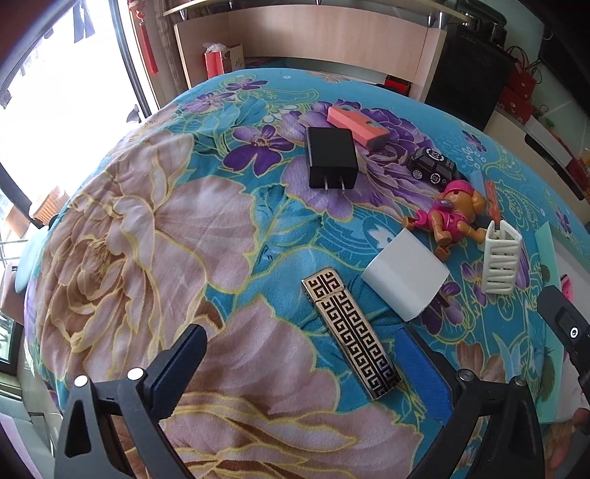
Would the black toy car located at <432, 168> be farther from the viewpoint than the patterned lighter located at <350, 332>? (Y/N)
Y.
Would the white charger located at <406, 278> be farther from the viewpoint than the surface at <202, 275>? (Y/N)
N.
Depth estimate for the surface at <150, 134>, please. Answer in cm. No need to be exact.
20 cm.
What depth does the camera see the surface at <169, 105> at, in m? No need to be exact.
0.25 m.
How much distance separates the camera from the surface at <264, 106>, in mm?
235 mm.
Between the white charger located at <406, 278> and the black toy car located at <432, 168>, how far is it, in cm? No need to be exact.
13 cm.
